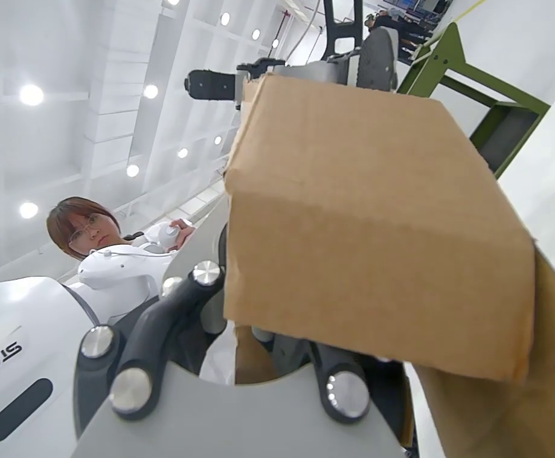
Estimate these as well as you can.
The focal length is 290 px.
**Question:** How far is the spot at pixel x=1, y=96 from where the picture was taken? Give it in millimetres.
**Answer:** I'd estimate 2599 millimetres.

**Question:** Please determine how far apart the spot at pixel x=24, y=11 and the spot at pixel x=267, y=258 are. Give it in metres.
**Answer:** Best guess: 4.112 metres.

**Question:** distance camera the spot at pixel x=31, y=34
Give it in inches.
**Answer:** That's 99.4 inches.

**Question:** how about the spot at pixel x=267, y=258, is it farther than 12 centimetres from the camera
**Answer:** nope

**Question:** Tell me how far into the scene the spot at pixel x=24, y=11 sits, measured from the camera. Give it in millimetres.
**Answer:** The depth is 2343 millimetres.

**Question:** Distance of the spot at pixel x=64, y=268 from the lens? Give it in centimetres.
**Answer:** The depth is 411.8 centimetres.

